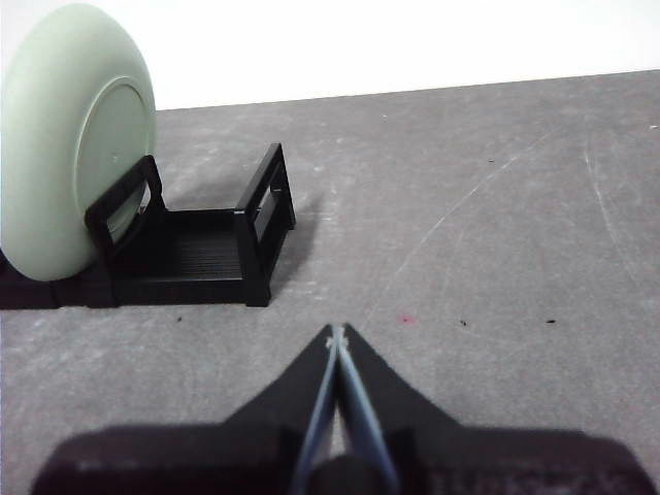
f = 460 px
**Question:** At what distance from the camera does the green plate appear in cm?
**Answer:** 28.2

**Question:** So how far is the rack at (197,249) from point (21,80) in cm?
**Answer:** 18.2

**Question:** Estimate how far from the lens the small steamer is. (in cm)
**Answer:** Not found

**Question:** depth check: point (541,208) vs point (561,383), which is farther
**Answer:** point (541,208)

